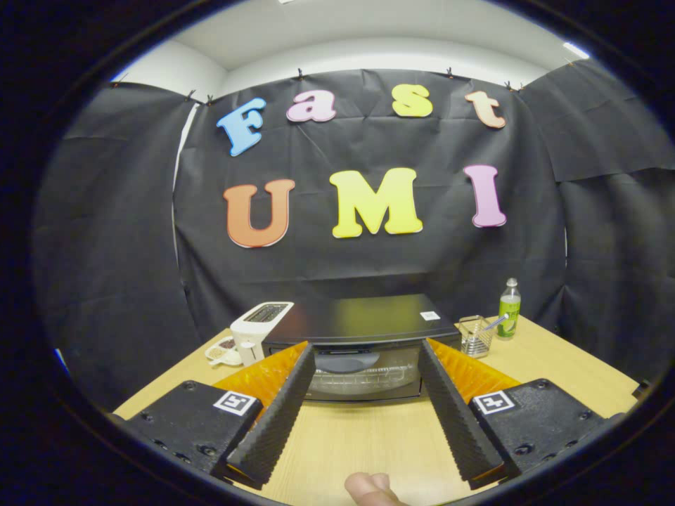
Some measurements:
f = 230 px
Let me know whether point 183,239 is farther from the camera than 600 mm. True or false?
true

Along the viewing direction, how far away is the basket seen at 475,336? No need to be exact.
442 mm

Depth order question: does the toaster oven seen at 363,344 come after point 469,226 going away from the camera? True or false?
false

